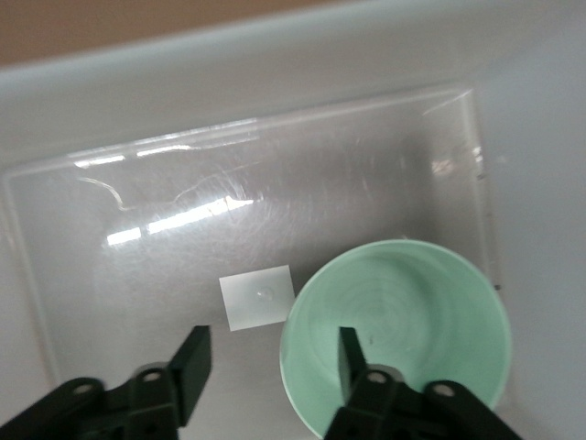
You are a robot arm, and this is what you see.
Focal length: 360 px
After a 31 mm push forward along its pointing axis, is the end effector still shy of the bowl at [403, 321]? yes
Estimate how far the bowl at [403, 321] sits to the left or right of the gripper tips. Looks like 8.1 cm to the right.
